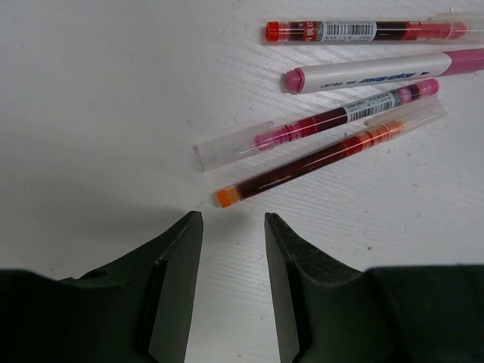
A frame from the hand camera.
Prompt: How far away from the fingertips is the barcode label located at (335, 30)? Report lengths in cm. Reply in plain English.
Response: About 11.2 centimeters straight-line.

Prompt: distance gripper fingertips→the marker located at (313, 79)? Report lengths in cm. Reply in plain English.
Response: The fingertips are 8.5 centimeters from the marker located at (313, 79).

